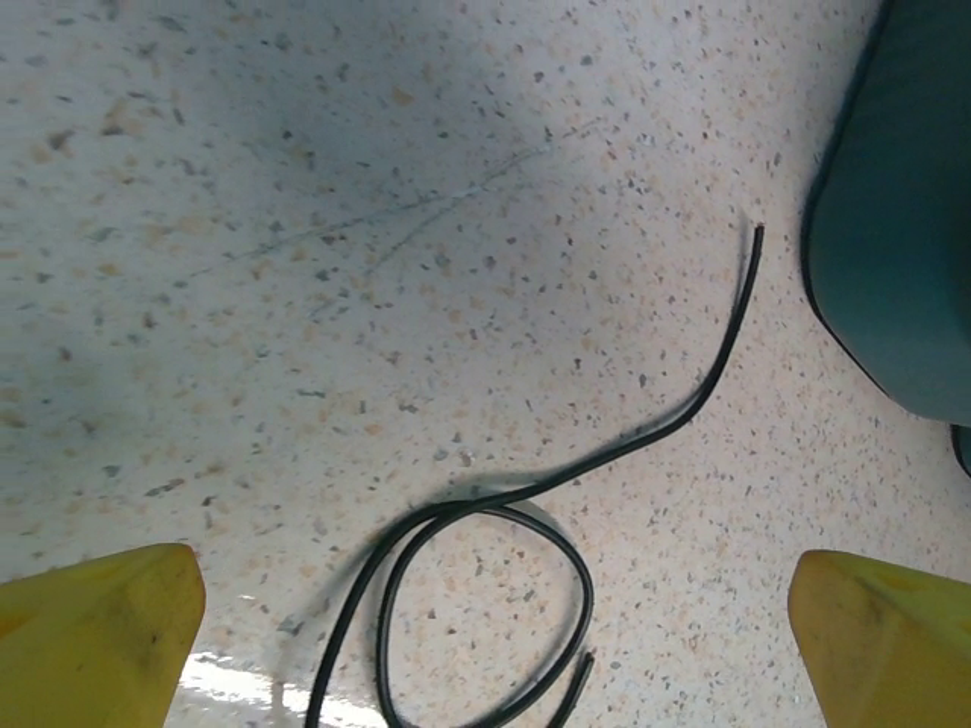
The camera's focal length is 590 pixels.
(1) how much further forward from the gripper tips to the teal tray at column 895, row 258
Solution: 12.3 cm ahead.
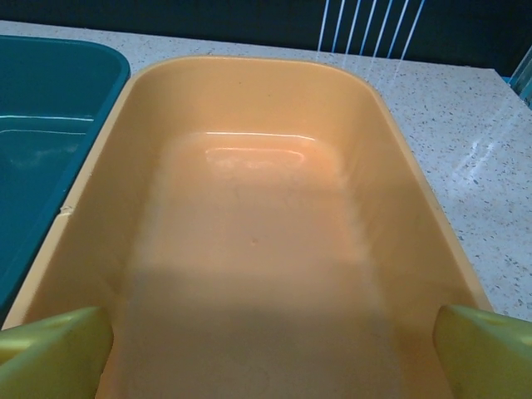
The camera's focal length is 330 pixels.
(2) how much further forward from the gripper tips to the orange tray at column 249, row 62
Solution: 18.8 cm ahead.
